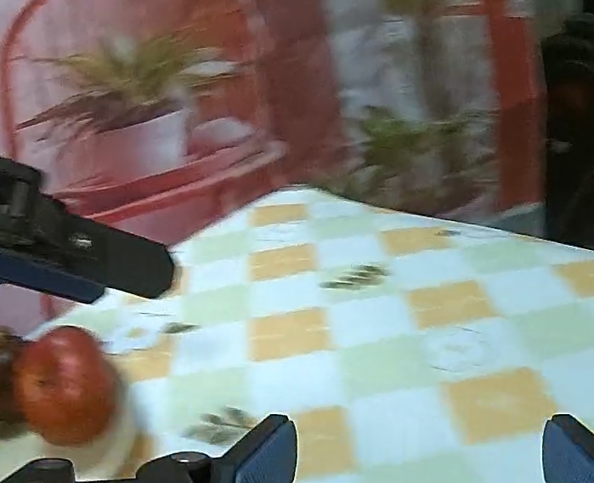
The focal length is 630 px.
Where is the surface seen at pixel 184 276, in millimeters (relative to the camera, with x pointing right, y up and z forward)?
(-94, -28, 526)

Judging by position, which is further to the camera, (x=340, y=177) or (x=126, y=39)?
(x=340, y=177)

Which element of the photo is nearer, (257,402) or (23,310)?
(257,402)

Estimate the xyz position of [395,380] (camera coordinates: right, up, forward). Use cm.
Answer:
(5.4, -7.8, 34.6)

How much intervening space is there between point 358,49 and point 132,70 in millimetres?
349

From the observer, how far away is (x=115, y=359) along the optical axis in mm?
430

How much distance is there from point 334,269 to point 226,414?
0.17m

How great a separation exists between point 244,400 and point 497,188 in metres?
0.89

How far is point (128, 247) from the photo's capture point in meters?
0.16

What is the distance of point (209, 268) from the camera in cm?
52.9

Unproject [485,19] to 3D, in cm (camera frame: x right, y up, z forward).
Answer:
(31.1, 38.6, 101.1)

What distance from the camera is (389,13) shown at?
962 mm

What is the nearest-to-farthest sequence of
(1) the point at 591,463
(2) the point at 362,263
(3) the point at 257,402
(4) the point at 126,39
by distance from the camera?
(1) the point at 591,463 < (3) the point at 257,402 < (2) the point at 362,263 < (4) the point at 126,39

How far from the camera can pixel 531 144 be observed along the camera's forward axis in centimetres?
111.8

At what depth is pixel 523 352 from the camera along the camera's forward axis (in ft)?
1.13

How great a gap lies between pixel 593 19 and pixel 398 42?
38.0 centimetres

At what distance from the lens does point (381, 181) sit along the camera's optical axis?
1054 mm

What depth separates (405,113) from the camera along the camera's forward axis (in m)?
1.03

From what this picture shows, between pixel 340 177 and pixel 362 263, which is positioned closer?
pixel 362 263

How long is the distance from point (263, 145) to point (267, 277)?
50.6 centimetres

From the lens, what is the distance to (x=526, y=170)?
1137mm

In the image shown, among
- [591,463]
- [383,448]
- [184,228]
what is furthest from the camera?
[184,228]

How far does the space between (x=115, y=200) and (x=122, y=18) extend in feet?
0.86
